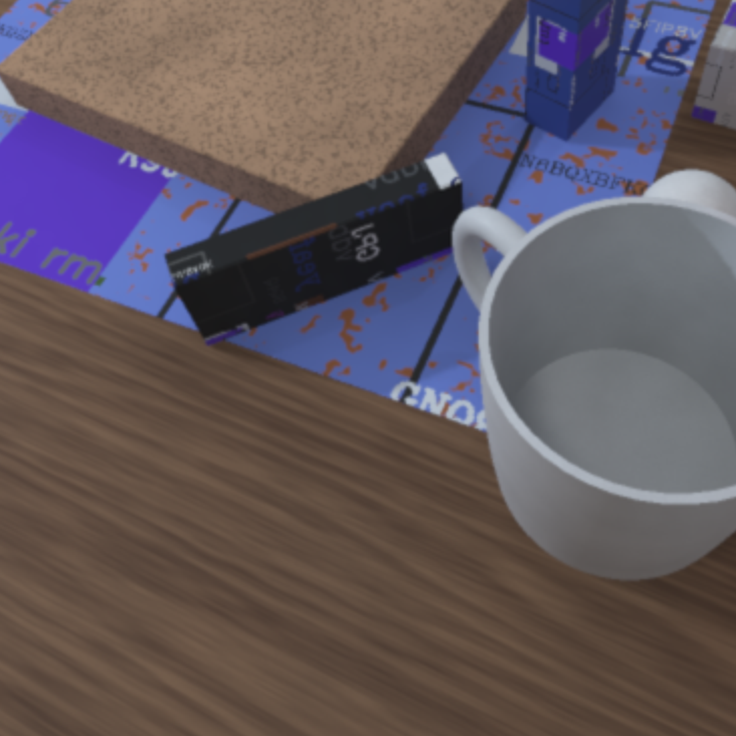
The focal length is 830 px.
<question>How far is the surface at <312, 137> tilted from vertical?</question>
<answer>Around 90 degrees.</answer>
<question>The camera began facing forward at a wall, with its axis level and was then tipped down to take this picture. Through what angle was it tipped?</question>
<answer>Around 61 degrees.</answer>
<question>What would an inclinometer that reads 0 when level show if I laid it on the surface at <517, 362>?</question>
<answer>Around 86 degrees.</answer>
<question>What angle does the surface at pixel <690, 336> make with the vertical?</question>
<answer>Around 4 degrees.</answer>
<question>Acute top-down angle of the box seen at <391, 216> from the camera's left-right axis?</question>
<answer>Around 20 degrees.</answer>
